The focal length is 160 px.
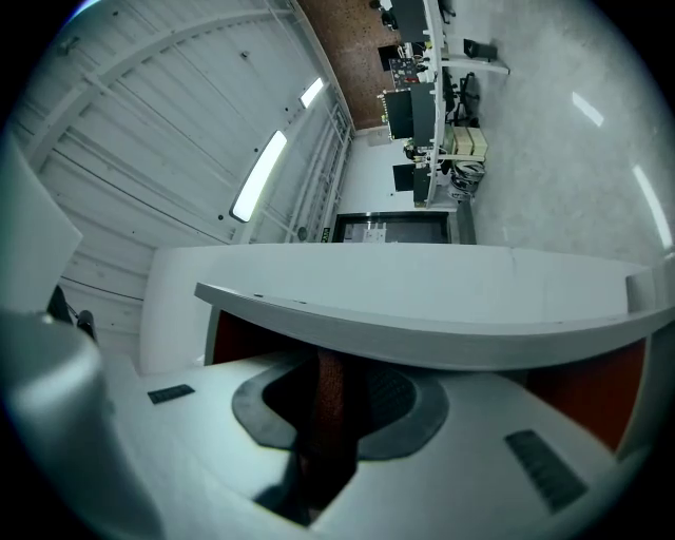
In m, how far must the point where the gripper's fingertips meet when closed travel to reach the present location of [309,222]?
2.962

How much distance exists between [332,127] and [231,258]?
14.174ft

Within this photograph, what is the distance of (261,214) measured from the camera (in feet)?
6.182

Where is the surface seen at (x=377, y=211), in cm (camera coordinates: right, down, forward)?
(78.9, -120.5, 330.4)

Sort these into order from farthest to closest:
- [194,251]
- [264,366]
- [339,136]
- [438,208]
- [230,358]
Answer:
[339,136] → [438,208] → [194,251] → [230,358] → [264,366]

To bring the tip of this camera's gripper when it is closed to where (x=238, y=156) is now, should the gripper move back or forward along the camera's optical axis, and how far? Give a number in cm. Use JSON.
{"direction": "forward", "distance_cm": 138.0}

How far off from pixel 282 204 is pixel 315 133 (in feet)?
6.249

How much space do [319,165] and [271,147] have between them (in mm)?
1672

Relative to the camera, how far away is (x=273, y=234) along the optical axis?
2143 millimetres

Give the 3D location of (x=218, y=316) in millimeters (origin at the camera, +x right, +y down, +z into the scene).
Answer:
(-74, 31, 81)

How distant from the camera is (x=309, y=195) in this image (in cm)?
275.7

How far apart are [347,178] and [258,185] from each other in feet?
9.472

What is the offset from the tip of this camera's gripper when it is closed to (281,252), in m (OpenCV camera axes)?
(-0.094, -0.077, 0.153)

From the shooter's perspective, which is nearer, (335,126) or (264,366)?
(264,366)

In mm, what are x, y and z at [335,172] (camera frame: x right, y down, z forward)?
(-112, -2231, 3434)

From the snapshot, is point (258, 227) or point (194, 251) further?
point (258, 227)

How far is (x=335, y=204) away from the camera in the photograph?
11.778 ft

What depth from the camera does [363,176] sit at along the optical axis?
3.562 meters

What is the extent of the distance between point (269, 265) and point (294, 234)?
2.429m

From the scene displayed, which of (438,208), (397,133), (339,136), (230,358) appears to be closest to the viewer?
(230,358)

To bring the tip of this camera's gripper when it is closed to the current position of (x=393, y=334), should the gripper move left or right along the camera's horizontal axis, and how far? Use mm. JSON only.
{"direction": "right", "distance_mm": 25}

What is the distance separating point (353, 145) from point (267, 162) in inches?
141.05

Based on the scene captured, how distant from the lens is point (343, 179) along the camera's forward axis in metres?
3.748

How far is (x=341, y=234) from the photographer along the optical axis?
360.6cm

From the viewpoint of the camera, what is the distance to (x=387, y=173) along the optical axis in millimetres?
3346

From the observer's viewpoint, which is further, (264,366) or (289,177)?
(289,177)

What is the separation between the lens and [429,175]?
7.085 feet
